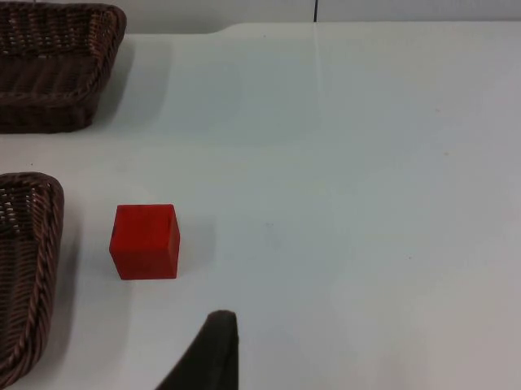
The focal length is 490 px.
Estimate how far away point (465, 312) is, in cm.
41.9
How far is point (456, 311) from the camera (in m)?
0.42
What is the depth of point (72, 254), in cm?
46.3
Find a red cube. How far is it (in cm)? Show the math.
Pixel: (144, 242)
Edge pixels: (143, 205), (145, 279)
Size in pixels = √((145 - 143)² + (279 - 205)²) = 74 px
Actual size ≈ 6.7 cm
Depth = focal length · actual size / size in pixels = 490 · 6.7 / 74 = 44.4 cm
